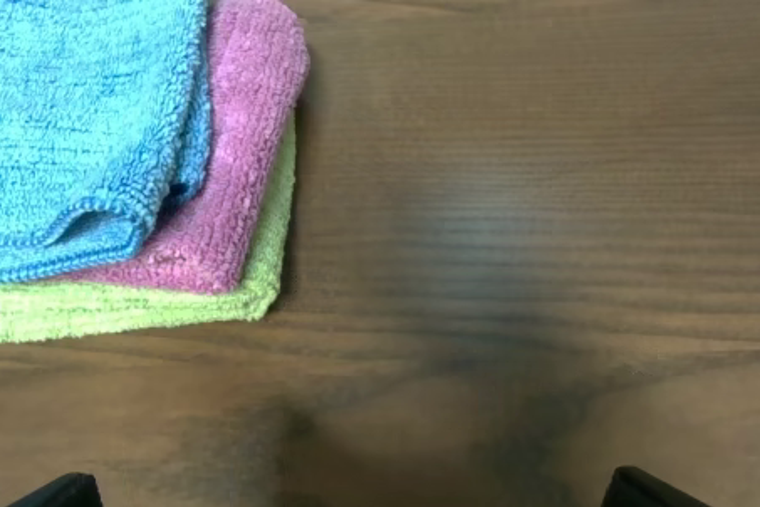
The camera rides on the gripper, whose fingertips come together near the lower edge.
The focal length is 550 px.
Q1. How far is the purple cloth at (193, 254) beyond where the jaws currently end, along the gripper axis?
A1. 8.8 cm

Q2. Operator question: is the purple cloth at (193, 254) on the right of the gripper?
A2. no

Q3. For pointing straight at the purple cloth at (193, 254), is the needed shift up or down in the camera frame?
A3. up

